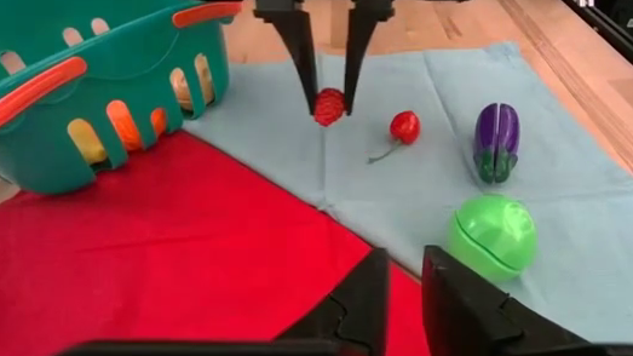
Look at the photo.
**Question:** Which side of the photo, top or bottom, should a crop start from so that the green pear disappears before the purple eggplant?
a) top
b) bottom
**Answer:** b) bottom

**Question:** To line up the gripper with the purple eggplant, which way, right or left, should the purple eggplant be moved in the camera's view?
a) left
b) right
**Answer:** a) left

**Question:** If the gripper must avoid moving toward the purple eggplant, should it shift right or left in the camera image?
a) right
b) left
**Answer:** b) left

